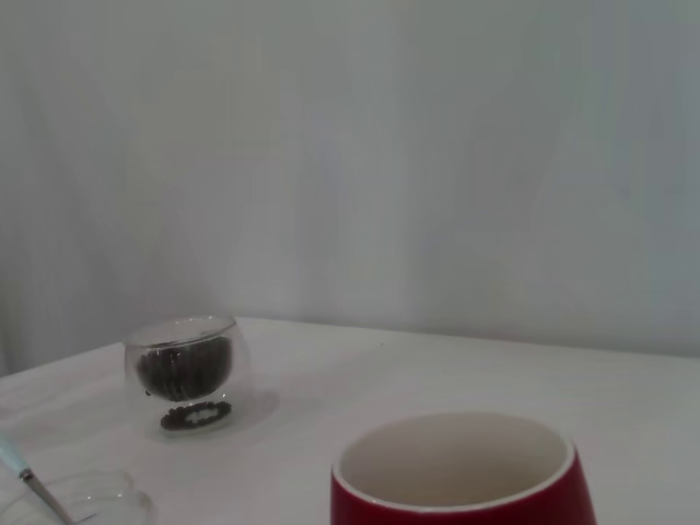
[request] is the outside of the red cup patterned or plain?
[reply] plain, as far as can be seen
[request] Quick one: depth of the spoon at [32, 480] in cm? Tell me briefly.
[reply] Close to 40.4 centimeters.
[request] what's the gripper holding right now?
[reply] can't tell, no gripper is visible
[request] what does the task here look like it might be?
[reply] maybe making or serving a drink
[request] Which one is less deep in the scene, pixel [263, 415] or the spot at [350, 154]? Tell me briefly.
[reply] Pixel [263, 415] sits closer.
